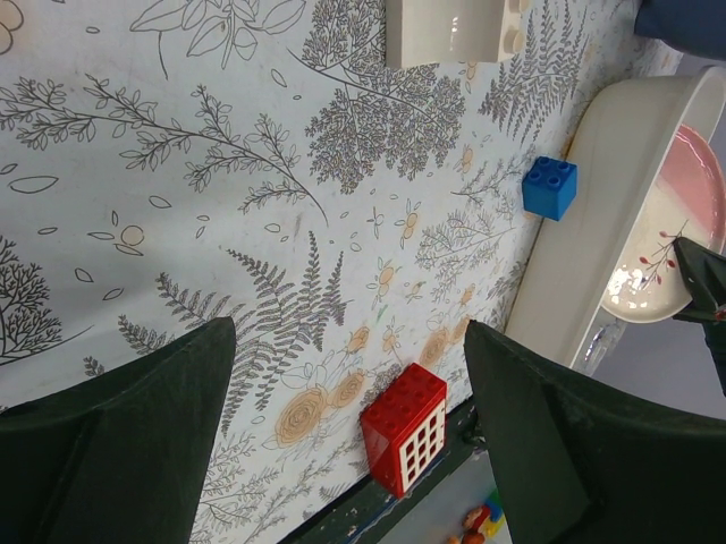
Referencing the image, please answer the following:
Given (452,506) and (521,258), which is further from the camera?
(452,506)

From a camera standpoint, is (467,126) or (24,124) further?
(467,126)

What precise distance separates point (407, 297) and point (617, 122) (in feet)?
0.817

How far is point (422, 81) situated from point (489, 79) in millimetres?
68

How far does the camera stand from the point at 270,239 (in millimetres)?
191

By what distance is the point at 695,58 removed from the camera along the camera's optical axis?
62.1cm

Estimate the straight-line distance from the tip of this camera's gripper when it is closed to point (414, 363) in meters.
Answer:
0.215

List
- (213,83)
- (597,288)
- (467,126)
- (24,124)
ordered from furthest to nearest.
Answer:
(597,288) → (467,126) → (213,83) → (24,124)

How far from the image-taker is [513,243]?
40.8 cm

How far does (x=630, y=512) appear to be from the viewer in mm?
63

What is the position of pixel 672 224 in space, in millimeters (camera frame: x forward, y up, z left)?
(472, 55, -341)

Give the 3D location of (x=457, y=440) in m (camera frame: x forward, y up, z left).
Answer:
(0.542, -0.201, -0.127)

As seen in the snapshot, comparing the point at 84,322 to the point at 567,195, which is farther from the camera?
the point at 567,195

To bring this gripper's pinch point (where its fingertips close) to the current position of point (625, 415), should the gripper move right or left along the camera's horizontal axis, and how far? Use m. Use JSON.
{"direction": "right", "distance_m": 0.046}

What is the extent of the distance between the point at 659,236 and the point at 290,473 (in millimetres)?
445

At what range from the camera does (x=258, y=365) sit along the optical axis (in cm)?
21.9

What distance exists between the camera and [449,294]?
0.352 m

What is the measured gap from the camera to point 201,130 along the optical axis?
0.489 ft

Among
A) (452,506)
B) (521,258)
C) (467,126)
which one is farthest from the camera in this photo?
(452,506)

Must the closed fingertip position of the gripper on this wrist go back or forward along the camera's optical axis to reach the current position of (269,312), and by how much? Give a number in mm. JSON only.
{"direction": "forward", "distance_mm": 60}

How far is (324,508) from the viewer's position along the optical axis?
35.4cm

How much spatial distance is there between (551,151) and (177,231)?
0.343m

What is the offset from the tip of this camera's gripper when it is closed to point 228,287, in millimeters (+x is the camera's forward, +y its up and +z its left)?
(36, 13, 51)

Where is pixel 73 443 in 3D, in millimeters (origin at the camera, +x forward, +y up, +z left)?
(65, -25, 41)

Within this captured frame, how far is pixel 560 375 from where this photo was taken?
3.73 inches

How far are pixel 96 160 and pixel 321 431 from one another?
0.712 feet

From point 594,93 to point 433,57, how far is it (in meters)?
0.290
